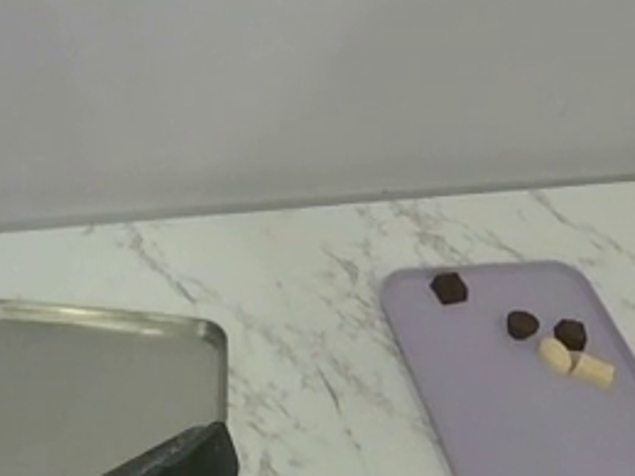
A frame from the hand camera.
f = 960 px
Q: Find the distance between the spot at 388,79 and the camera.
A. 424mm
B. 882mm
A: B
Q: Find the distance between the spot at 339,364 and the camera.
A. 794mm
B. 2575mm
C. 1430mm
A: A
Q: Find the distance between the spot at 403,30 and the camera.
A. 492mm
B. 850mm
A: B
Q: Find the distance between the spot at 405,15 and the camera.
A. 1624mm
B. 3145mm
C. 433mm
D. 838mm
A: D
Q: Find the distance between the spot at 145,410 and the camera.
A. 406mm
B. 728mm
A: B
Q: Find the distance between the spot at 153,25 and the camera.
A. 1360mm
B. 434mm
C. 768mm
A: C
